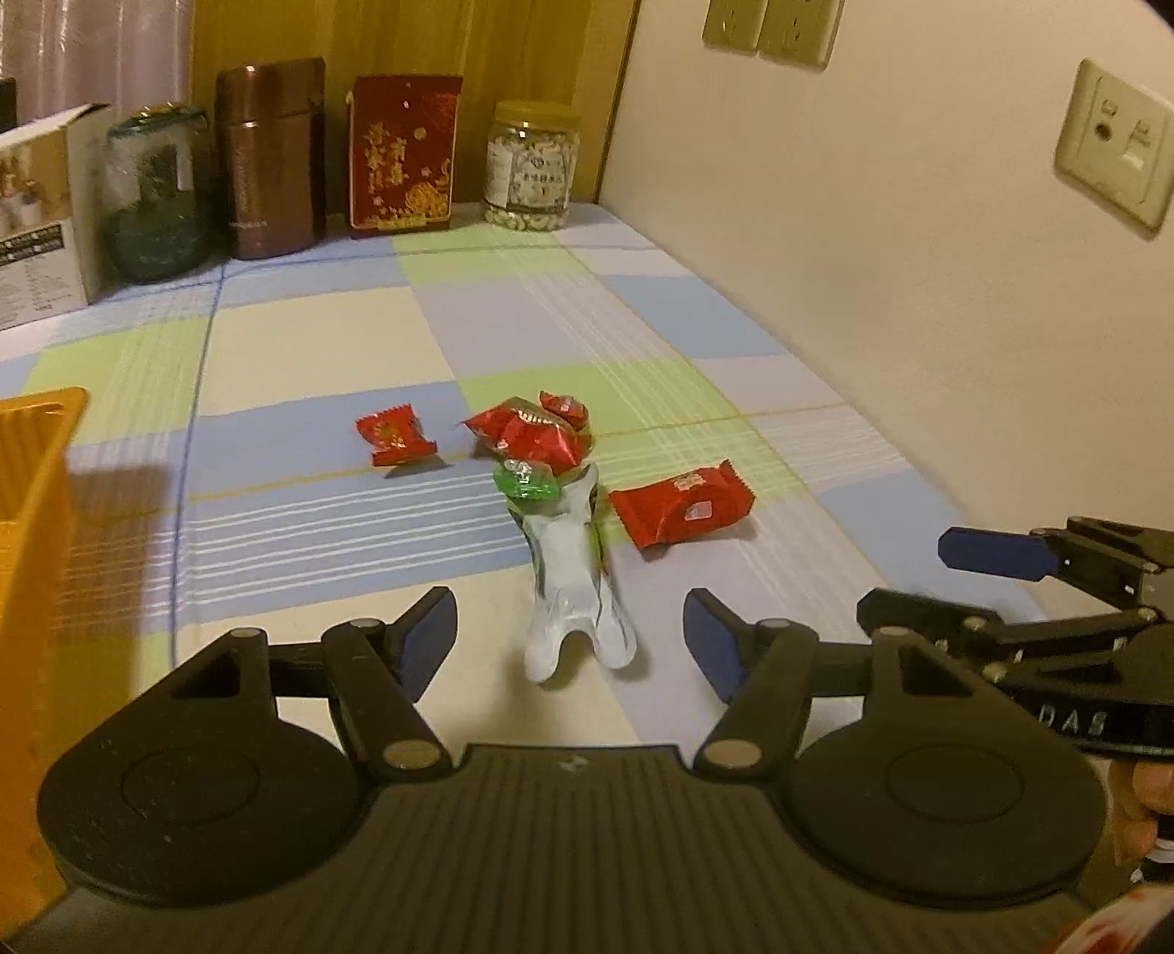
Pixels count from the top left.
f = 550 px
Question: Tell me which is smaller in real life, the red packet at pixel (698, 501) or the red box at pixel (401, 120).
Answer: the red packet

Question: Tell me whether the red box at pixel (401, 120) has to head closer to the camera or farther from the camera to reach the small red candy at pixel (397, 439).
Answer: closer

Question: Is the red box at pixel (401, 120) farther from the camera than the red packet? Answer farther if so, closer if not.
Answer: farther

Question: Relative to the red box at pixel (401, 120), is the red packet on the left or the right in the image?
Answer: right

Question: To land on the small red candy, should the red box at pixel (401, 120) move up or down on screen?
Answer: down

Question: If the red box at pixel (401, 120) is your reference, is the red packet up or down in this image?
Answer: down

